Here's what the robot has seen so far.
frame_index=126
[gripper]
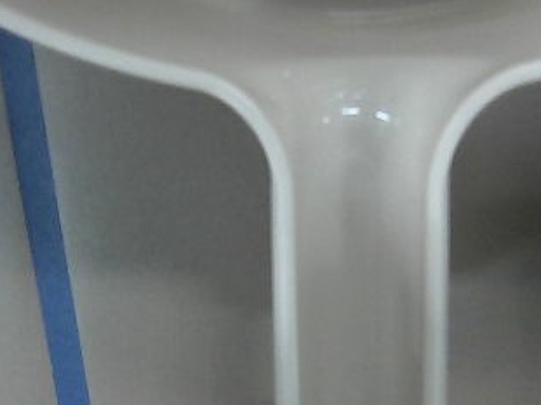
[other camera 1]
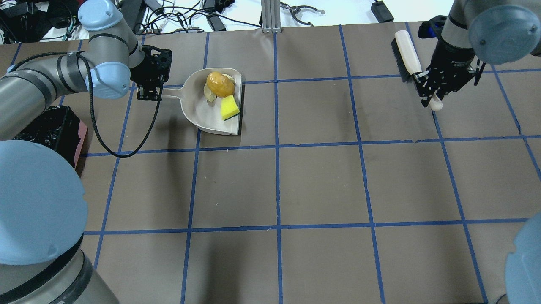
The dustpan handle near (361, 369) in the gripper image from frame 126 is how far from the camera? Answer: 15.0 centimeters
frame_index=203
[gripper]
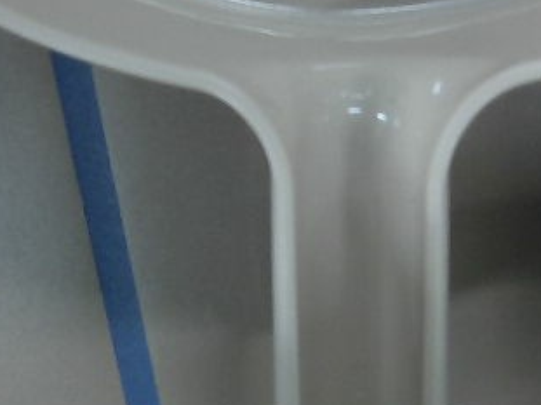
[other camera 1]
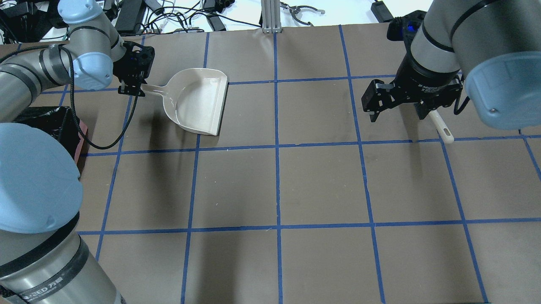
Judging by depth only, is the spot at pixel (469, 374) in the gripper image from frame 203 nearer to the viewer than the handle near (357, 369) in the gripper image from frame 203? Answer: No
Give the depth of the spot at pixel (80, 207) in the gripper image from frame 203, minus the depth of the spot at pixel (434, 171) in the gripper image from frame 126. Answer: 7.5 centimeters
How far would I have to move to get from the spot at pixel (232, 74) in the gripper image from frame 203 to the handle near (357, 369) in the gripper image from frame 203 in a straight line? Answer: 6.0 centimeters
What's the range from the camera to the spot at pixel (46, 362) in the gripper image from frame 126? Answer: 23.3 centimeters
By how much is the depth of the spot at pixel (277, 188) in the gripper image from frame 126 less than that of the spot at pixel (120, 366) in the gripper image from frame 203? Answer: 7.9 centimeters
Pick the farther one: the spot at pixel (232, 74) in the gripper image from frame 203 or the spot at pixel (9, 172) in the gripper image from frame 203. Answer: The spot at pixel (9, 172) in the gripper image from frame 203
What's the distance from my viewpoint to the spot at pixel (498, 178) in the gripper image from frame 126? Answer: 20.6 centimeters
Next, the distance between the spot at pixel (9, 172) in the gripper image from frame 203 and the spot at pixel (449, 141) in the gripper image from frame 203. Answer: 12.3 centimeters
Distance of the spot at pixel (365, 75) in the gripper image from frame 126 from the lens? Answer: 15.6 centimeters
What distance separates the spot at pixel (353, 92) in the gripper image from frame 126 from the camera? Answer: 15.4 centimeters
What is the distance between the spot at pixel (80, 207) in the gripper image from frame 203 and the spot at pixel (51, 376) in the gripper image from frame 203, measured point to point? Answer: 5.0 centimeters
